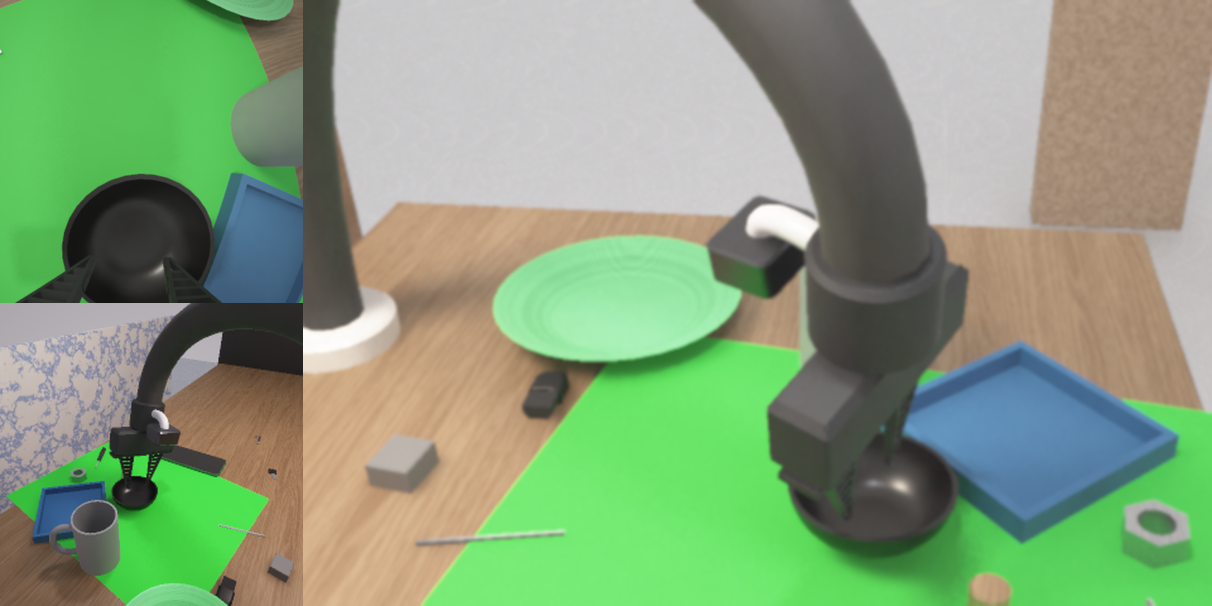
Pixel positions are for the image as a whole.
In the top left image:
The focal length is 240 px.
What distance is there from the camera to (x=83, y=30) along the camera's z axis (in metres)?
0.16

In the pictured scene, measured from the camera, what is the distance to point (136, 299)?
13.7 centimetres

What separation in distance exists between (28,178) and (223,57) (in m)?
0.18

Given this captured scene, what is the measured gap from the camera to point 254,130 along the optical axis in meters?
0.15

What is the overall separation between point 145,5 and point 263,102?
125 millimetres

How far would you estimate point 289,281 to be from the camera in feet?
0.61

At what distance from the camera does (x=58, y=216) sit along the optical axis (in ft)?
0.48

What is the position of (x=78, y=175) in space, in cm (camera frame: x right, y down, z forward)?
(-5.0, 1.6, 15.3)

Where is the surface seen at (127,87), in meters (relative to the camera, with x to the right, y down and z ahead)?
(-0.017, -0.046, 0.165)

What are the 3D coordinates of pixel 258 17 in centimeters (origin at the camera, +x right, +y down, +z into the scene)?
(9.8, -12.5, 17.7)

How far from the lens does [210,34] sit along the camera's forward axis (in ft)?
0.61

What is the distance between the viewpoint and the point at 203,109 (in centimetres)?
17.8

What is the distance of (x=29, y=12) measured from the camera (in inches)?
5.97

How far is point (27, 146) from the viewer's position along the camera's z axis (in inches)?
5.76
